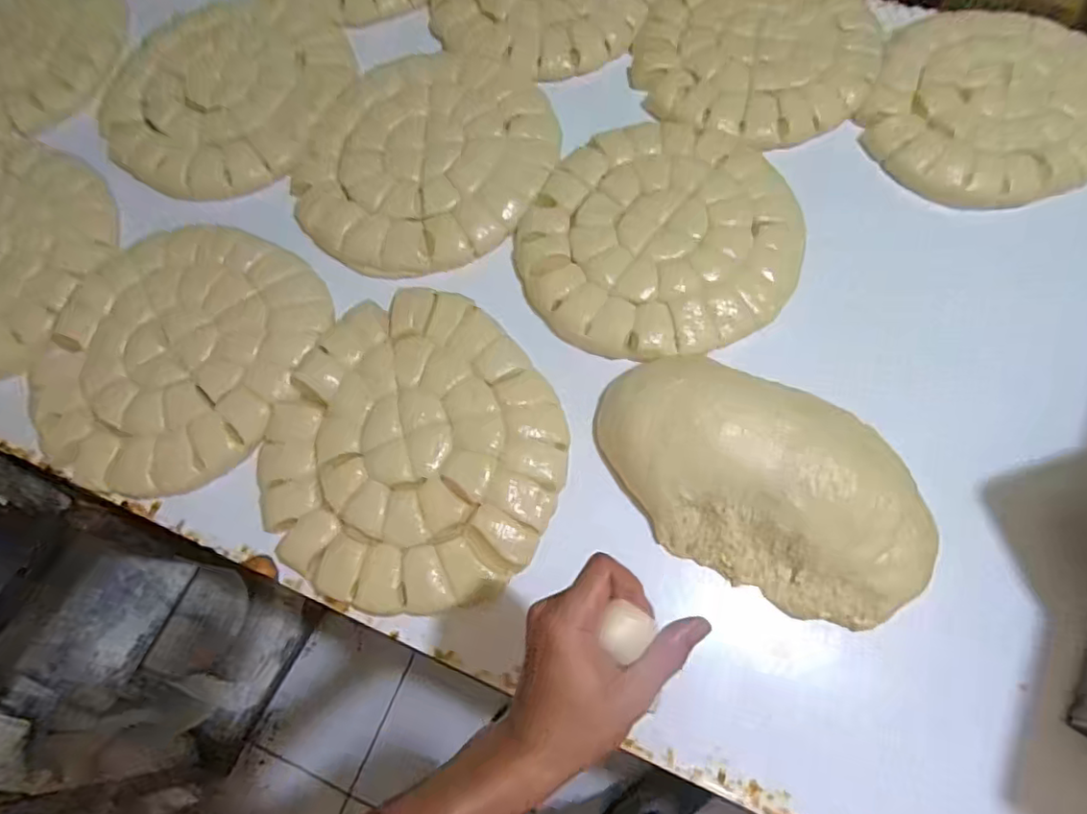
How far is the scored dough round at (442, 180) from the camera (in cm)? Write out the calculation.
Opposite edges: (298, 163), (558, 161)
Actual size ~ 32.0 cm
Size in the image = sqrt((558 - 298)**2 + (163 - 161)**2) = 260 px
Focal length ~ 600 px
Distance from the camera = focal length * actual size / size in the image = 600 * 32.0 / 260 = 73.8 cm
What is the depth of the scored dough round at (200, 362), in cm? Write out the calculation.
Opposite edges: (248, 233), (92, 489)
Actual size ~ 32.8 cm
Size in the image = sqrt((248 - 92)**2 + (489 - 233)**2) = 300 px
Distance from the camera = focal length * actual size / size in the image = 600 * 32.8 / 300 = 65.6 cm
